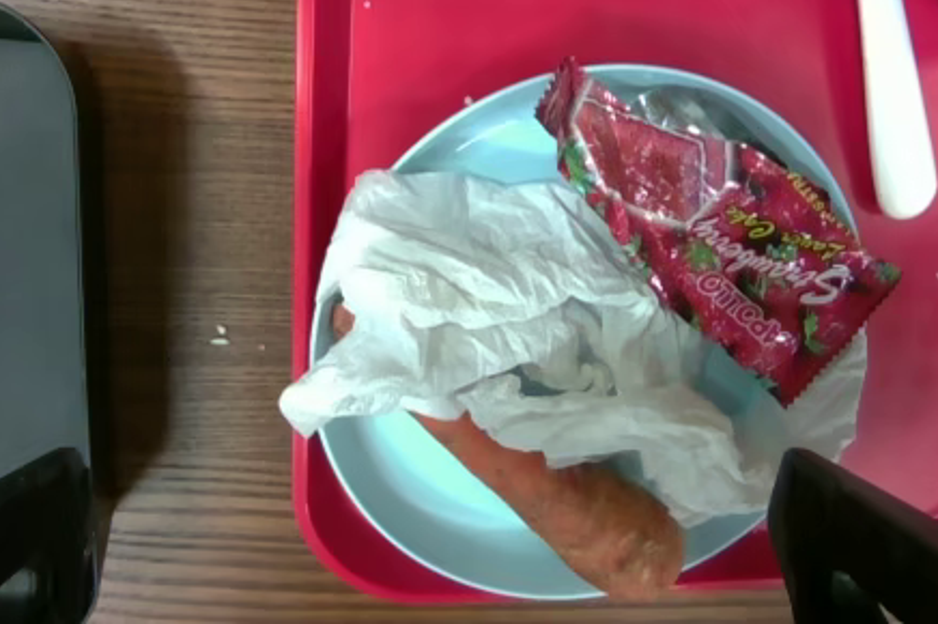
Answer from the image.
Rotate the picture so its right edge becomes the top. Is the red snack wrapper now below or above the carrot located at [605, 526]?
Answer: Above.
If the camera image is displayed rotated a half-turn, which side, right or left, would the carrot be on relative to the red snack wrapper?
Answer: Right.
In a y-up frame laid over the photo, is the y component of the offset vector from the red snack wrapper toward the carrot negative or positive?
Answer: Negative.
